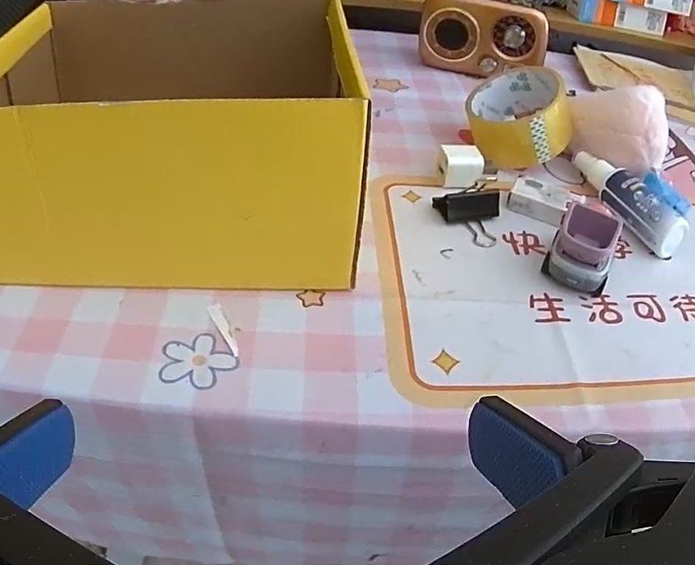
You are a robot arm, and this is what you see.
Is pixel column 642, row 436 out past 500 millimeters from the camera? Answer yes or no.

no

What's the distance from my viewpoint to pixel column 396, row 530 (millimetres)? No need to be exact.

It's roughly 330 millimeters from the lens.

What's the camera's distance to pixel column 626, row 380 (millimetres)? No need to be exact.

That's 311 millimeters.

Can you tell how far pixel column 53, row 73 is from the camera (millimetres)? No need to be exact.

431 millimeters from the camera.

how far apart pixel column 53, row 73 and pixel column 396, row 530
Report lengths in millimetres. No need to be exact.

About 422 millimeters, straight-line.

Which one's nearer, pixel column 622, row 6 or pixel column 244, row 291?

Pixel column 244, row 291 is in front.

